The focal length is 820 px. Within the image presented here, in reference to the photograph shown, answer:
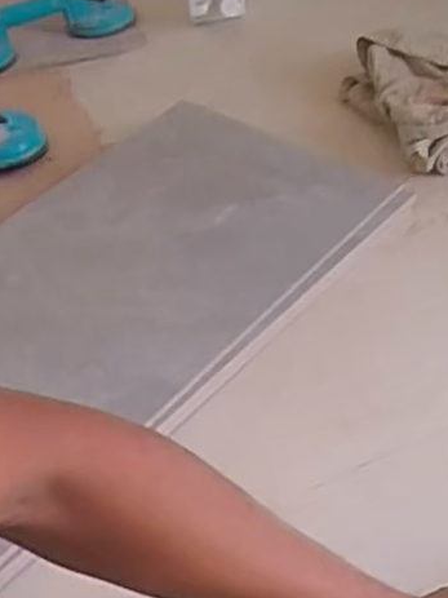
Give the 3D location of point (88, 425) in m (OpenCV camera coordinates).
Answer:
(-0.062, 0.059, 0.390)

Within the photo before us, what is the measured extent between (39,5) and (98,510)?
1193mm

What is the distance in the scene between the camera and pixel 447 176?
0.95 meters

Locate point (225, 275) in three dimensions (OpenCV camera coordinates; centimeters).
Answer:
(0.3, -2.4, 87.3)

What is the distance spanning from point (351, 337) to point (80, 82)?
0.76 m

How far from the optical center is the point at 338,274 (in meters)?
0.85

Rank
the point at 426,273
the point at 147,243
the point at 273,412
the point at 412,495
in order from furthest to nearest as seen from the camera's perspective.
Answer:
the point at 147,243 > the point at 426,273 > the point at 273,412 > the point at 412,495

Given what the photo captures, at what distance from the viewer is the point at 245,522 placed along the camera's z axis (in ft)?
1.41

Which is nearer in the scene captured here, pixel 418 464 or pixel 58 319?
pixel 418 464

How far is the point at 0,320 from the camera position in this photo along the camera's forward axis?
2.900 feet

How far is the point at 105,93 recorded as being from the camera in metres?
1.34

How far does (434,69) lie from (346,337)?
1.522ft

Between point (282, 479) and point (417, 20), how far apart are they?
102.9 cm

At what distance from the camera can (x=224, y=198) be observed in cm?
94.8

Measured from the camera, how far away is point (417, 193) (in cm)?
91.9

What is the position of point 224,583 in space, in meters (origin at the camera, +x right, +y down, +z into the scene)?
(0.000, 0.148, 0.427)

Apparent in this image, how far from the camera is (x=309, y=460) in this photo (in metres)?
0.70

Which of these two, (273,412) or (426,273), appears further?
(426,273)

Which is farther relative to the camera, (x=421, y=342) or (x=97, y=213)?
(x=97, y=213)

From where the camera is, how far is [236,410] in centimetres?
75.7

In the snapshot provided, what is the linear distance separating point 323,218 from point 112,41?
677mm

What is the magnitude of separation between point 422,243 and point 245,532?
52.9cm

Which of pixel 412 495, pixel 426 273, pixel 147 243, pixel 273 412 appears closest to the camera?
pixel 412 495
